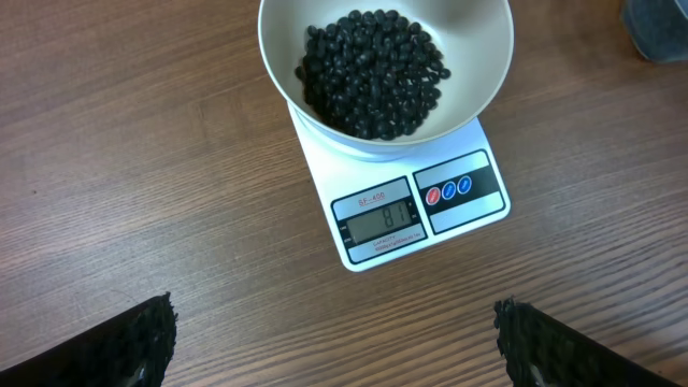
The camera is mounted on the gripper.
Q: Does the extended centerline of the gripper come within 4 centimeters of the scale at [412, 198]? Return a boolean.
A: False
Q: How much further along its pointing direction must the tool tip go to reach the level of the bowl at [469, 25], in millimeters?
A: Roughly 225 millimeters
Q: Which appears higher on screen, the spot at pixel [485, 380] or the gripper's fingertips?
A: The gripper's fingertips
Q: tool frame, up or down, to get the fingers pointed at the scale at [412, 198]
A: Down
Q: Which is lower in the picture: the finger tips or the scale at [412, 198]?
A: The finger tips
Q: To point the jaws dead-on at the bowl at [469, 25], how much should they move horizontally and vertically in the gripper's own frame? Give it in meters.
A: 0.095 meters right, 0.072 meters up
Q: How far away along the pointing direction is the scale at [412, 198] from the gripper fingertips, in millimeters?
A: Roughly 190 millimeters
